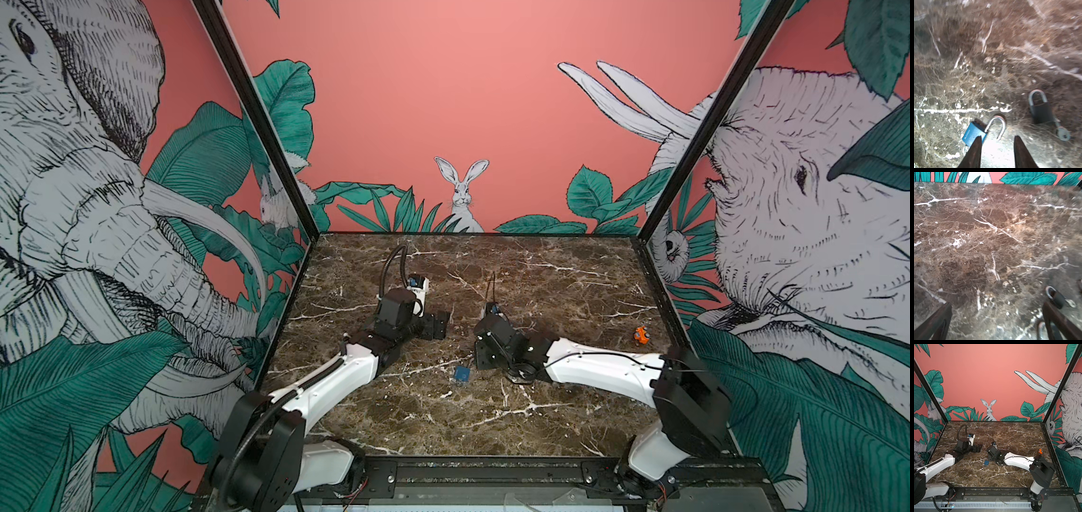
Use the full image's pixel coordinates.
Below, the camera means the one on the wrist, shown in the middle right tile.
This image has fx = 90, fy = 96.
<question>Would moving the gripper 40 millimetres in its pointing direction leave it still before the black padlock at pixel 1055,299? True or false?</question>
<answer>True</answer>
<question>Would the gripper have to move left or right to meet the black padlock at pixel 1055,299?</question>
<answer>Pretty sure it's right.</answer>
